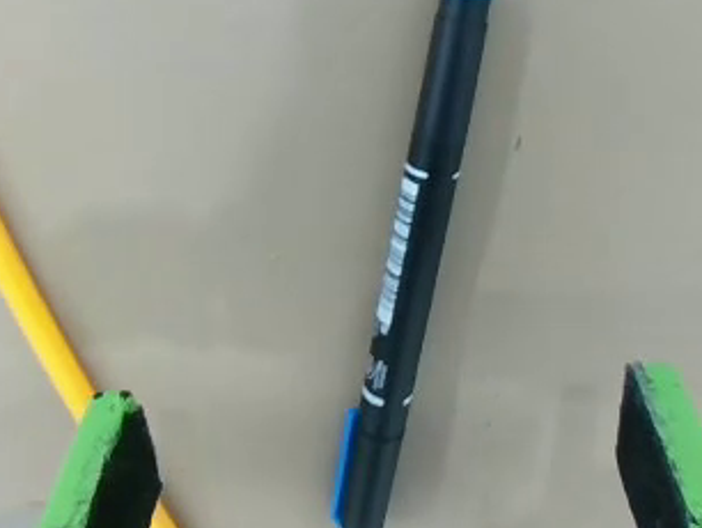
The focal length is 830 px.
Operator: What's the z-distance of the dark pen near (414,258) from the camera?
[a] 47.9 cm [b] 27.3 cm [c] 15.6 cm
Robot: c
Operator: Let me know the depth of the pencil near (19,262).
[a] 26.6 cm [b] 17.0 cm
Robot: b
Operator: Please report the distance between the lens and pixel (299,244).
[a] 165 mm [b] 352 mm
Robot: a
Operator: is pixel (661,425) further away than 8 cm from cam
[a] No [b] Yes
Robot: b
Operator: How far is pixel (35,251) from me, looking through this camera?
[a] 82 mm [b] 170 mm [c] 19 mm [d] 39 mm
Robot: b
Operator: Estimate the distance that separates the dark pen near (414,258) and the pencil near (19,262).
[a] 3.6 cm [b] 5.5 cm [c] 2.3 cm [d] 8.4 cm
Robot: d
